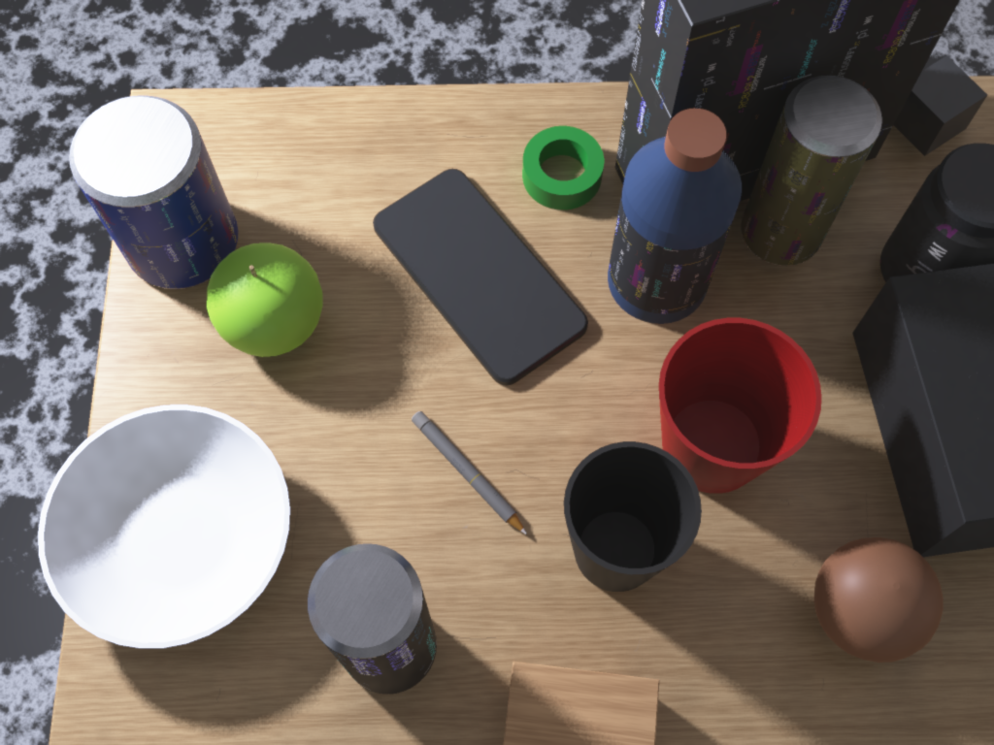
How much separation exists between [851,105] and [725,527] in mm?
249

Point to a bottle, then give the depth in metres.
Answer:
(674, 219), 0.624 metres

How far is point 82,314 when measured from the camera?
174.8 cm

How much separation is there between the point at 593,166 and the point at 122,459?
34.5cm

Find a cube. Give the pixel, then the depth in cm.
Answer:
(939, 106), 74.9 cm

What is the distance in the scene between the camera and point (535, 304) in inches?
28.72

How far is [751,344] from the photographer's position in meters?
0.651

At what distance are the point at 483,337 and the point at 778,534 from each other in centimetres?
21.2

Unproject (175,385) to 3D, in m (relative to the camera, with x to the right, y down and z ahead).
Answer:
(-0.198, 0.008, 0.718)

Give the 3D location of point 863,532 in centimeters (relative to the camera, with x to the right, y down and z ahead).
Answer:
(21.4, 9.3, 68.1)

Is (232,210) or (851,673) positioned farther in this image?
(232,210)

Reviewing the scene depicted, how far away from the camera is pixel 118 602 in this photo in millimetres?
655

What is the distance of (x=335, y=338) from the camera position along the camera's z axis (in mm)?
730

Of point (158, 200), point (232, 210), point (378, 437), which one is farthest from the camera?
point (232, 210)

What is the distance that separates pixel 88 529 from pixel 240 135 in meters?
0.284

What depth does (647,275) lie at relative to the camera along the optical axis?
0.679 meters

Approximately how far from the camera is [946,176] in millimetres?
650

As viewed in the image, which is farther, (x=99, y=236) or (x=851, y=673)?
(x=99, y=236)

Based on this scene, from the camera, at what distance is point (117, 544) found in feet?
2.217
